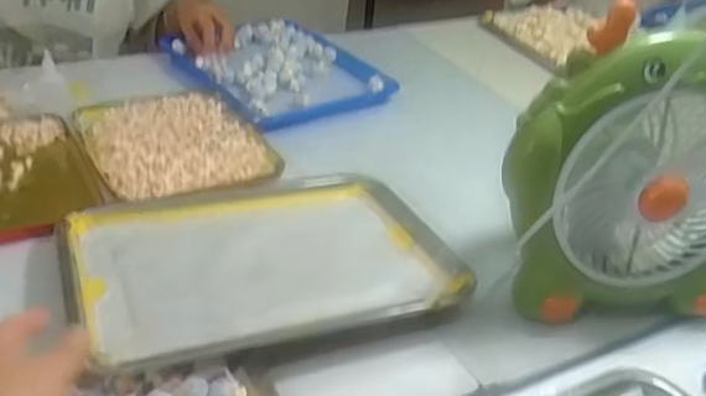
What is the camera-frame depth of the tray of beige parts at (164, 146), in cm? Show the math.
Edge pixels: (73, 114), (282, 170)
Actual size across the line of sight ≈ 27.1 cm
Size in the image = √((282 - 73)² + (170 - 114)²) = 216 px
Focal length ≈ 710 px
Distance = focal length × actual size / size in the image = 710 × 27.1 / 216 = 89.1 cm
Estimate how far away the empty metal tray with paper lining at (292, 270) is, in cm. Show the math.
Edge pixels: (66, 314), (452, 251)
Actual size across the line of sight ≈ 38.0 cm
Size in the image = √((452 - 66)² + (314 - 251)²) = 391 px
Distance = focal length × actual size / size in the image = 710 × 38.0 / 391 = 69.0 cm
